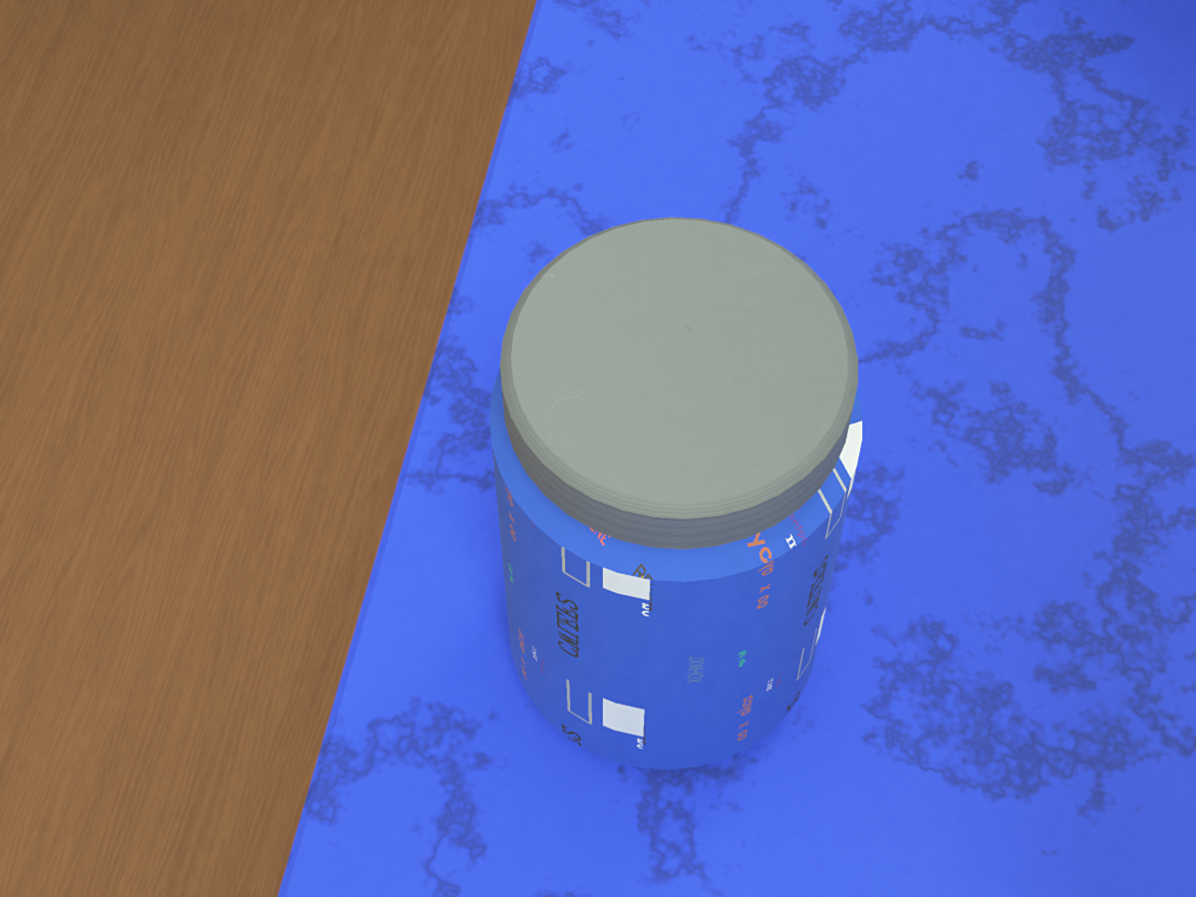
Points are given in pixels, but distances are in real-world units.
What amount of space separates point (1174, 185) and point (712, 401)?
0.713ft

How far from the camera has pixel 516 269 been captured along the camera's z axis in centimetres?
50.3

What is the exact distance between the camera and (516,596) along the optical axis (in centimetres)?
40.1

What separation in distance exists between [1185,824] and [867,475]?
105 millimetres

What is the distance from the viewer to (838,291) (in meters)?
0.499

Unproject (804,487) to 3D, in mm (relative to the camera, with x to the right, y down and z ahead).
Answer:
(35, 7, 347)

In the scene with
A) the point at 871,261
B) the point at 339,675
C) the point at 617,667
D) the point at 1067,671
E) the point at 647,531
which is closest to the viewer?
the point at 647,531

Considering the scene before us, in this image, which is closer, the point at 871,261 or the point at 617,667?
the point at 617,667

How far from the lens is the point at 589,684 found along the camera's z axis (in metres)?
0.402

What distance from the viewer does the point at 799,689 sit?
1.421 ft

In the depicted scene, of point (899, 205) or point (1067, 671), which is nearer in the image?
point (1067, 671)

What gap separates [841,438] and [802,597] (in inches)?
1.74

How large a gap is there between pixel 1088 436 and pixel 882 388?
0.049 meters

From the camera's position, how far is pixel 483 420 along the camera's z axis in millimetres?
481

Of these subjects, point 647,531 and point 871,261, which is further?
point 871,261

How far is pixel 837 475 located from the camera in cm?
36.2

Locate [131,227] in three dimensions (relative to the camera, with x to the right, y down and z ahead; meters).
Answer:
(-0.386, -0.182, 1.680)

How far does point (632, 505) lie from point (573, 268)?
0.160ft

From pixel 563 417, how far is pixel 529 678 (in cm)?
9.8

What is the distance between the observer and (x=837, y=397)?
349 millimetres

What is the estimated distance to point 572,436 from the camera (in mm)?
345

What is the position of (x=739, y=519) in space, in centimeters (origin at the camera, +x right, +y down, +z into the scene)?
(2.4, 1.2, 34.3)

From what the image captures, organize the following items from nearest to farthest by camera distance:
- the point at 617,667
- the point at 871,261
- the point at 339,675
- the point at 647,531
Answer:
the point at 647,531 < the point at 617,667 < the point at 871,261 < the point at 339,675
